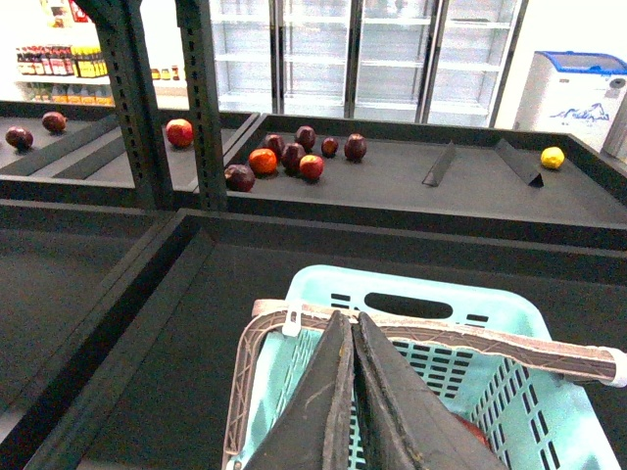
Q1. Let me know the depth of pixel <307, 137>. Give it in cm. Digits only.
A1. 138.8

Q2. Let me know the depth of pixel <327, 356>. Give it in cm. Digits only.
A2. 7.7

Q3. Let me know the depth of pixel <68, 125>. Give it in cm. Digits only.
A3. 161.3

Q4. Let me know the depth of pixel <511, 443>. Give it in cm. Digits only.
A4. 41.2

